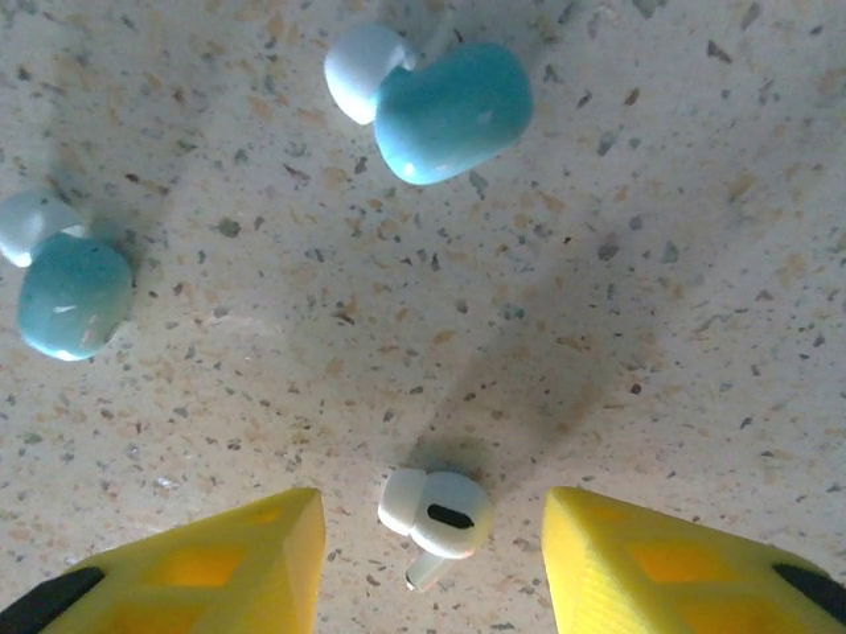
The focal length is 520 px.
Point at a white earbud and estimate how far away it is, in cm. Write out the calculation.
Pixel: (442, 509)
Opposite edges: (417, 469), (456, 559)
Size in the image = sqrt((456 - 417)^2 + (559 - 469)^2) = 98 px
True size ≈ 1.8 cm
Distance = focal length * true size / size in the image = 520 * 1.8 / 98 = 9.6 cm
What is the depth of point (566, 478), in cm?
10.3
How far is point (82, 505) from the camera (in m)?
0.12
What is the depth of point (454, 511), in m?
0.10
